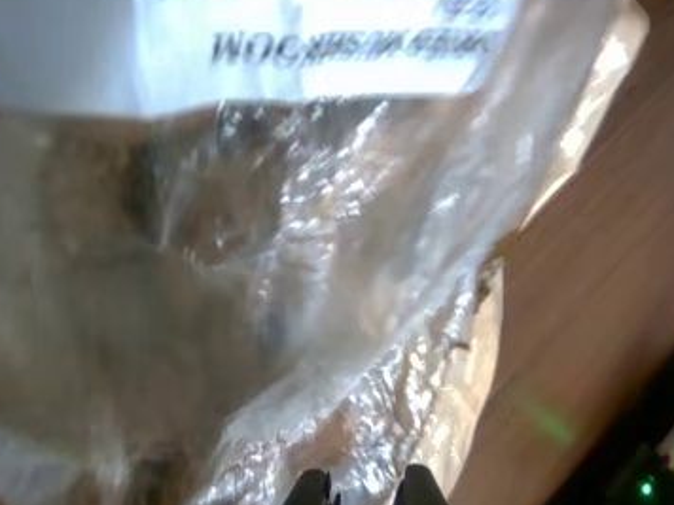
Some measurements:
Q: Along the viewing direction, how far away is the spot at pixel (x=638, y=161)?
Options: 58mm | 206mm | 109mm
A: 206mm
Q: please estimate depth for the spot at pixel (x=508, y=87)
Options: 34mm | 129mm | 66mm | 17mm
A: 129mm
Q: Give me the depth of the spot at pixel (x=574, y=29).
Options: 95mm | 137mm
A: 137mm
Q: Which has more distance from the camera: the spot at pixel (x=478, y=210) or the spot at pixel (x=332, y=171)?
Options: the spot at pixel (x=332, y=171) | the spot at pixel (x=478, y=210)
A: the spot at pixel (x=478, y=210)
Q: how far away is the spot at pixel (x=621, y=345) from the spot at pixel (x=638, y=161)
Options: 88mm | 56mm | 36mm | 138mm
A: 138mm
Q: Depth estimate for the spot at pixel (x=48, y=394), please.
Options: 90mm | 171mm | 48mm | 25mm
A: 90mm
